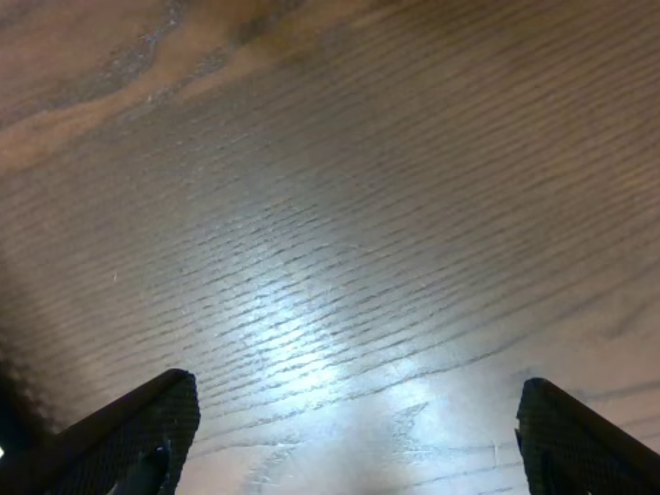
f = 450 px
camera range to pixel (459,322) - 8.5 inches.
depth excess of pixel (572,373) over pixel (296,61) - 1.9 inches.
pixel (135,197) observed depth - 7.8 inches.
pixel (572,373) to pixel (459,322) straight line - 2.7 inches.
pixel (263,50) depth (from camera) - 6.9 inches.
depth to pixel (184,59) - 7.0 inches.
